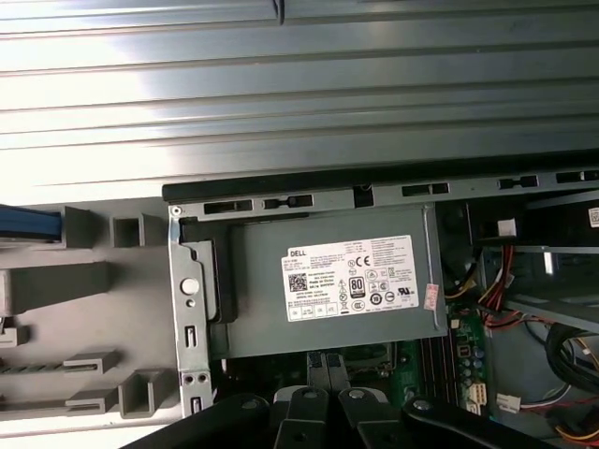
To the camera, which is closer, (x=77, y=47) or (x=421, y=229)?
(x=421, y=229)

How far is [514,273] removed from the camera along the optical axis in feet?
1.193

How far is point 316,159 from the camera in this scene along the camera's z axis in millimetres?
377

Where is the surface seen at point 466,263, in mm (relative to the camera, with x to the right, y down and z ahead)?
(167, 34, 369)

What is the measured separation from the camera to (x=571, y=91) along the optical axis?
388mm

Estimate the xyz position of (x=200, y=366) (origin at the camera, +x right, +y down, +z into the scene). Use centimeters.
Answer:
(-5.3, 7.3, 19.7)

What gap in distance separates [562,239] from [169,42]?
0.398 m

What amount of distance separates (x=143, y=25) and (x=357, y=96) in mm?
232

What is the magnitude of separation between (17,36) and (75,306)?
282 mm

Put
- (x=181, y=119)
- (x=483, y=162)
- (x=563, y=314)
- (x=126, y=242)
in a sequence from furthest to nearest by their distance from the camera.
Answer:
(x=181, y=119) → (x=126, y=242) → (x=563, y=314) → (x=483, y=162)

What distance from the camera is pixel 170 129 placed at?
0.375 m

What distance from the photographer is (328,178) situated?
0.208 meters

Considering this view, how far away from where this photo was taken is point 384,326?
216 mm

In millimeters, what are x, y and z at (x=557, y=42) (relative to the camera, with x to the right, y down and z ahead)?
(274, -199, 390)

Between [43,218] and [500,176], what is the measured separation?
0.342 m

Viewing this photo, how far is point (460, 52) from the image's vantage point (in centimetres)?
38.6

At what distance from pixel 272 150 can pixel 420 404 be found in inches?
12.15

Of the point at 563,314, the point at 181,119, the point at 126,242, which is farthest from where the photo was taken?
the point at 181,119

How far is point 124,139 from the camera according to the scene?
0.373 metres

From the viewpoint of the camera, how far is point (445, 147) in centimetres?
38.1

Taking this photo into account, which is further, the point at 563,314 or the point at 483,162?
the point at 563,314

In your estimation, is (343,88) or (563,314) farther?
(343,88)

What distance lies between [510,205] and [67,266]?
1.071 ft
